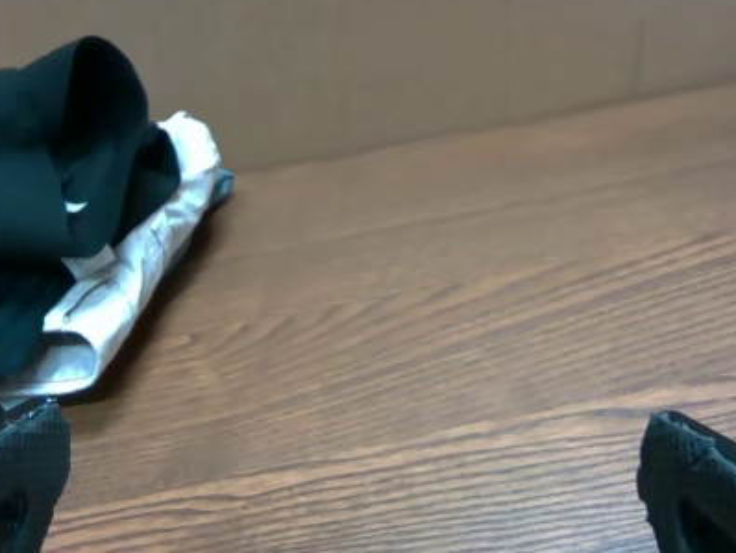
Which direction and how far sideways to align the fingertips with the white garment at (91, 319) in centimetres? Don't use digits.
fourteen centimetres left
